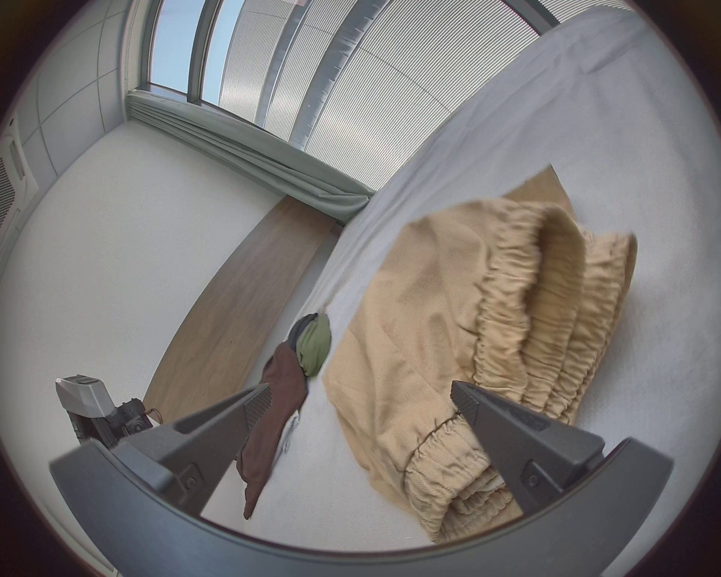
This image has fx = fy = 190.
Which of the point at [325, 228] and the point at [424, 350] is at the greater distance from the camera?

The point at [325, 228]

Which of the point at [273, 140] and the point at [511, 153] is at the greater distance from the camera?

The point at [273, 140]

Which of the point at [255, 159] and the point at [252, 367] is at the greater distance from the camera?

The point at [255, 159]

